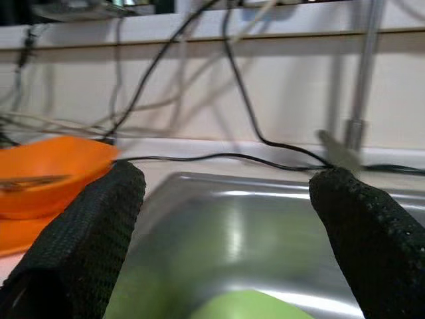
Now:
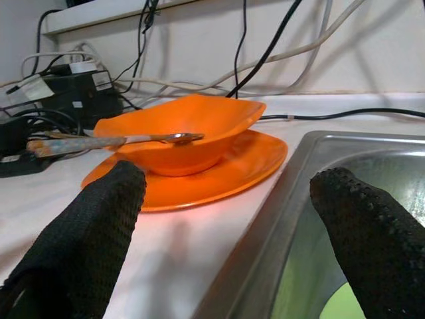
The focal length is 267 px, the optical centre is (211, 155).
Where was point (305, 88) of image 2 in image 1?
[177, 133]
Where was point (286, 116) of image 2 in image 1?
[160, 157]
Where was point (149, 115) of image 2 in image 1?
[10, 155]
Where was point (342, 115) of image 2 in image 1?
[205, 158]
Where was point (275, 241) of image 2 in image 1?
hidden
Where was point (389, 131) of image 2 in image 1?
[234, 174]
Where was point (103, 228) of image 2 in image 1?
on the gripper
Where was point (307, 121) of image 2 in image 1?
[177, 162]
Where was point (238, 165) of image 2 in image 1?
hidden
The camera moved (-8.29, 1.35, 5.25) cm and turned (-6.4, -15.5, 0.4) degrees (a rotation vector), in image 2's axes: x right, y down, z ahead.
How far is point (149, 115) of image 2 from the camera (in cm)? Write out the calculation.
Same point in image 1: (10, 155)
Lens distortion: small
Without the rotation = (10, 155) rotated by (6.4, 15.5, -0.4) degrees = (105, 128)
Disparity in x = 105 - 149 = -44 px
Pixels from centre = 105 - 211 = -106 px
Depth = (focal length * move right - pixels from centre * move ahead) / disparity = (267 * (-8.29) - (-106) * 5.25) / (-44) = (-2213.43 - (-556.5)) / (-44) = -1656.93 / (-44) = 37.7 cm
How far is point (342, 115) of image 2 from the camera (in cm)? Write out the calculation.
Same point in image 1: (205, 158)
Lens distortion: small
Without the rotation = (205, 158) rotated by (6.4, 15.5, -0.4) degrees = (279, 127)
Disparity in x = 279 - 342 = -63 px
Pixels from centre = 279 - 211 = 68 px
Depth = (focal length * move right - pixels from centre * move ahead) / disparity = (267 * (-8.29) - 68 * 5.25) / (-63) = (-2213.43 - 357) / (-63) = -2570.43 / (-63) = 40.8 cm
